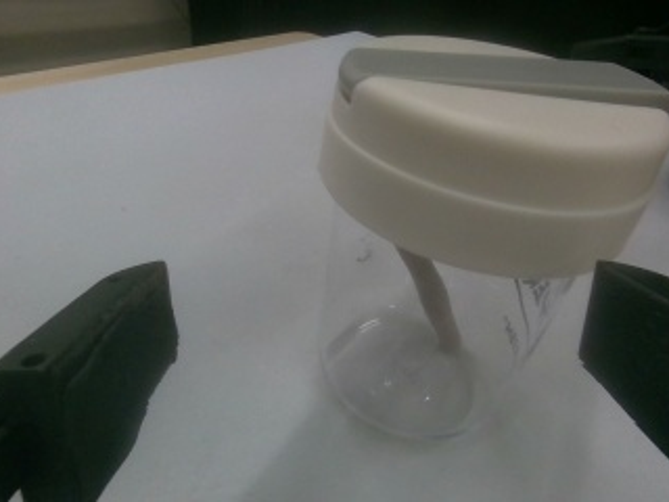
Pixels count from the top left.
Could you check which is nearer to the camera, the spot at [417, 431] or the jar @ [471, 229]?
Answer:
The jar @ [471, 229]
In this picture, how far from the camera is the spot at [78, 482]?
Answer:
61 mm
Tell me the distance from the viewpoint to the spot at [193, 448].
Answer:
148 mm
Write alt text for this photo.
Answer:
A clear container with a cream and grey lid stands on a white surface between two dark gripper fingers.
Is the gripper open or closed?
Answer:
The gripper is open, with its fingers wide apart.
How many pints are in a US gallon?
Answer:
There are 8 pints in a US gallon.
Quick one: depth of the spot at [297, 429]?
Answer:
159 mm
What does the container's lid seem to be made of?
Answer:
Smooth plastic
